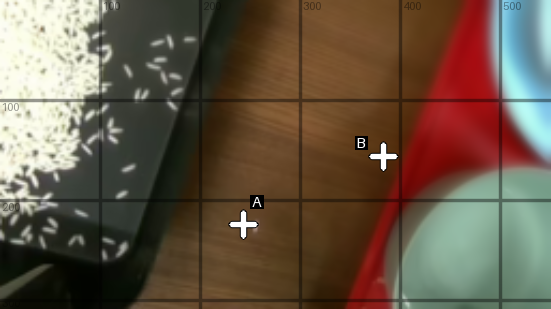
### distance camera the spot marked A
roughly 266 mm

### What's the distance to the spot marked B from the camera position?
roughly 270 mm

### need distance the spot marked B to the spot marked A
roughly 80 mm

